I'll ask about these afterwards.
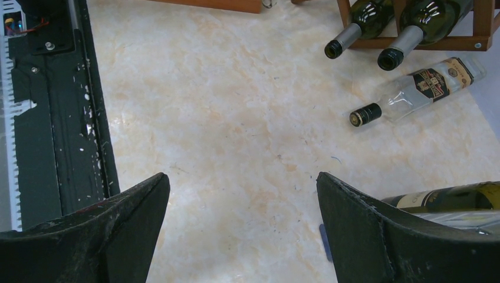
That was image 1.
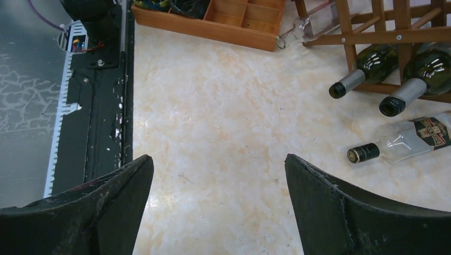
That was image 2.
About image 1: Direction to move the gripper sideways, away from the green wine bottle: left.
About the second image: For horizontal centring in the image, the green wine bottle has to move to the left.
